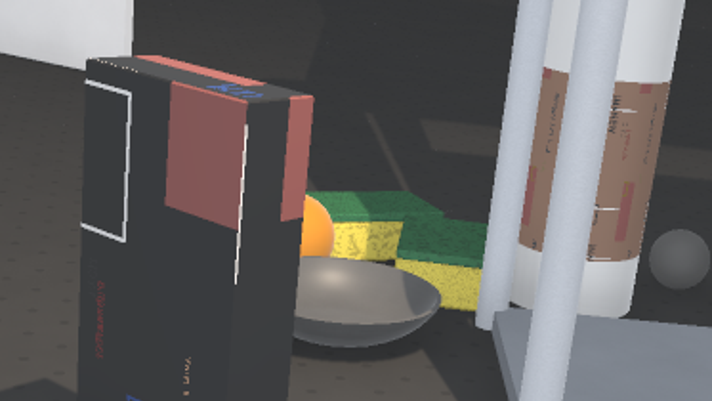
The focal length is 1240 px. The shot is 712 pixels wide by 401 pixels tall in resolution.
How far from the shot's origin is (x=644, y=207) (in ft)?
2.611

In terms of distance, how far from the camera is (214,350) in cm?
48.6

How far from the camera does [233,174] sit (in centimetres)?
46.6

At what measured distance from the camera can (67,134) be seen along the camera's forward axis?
1157mm
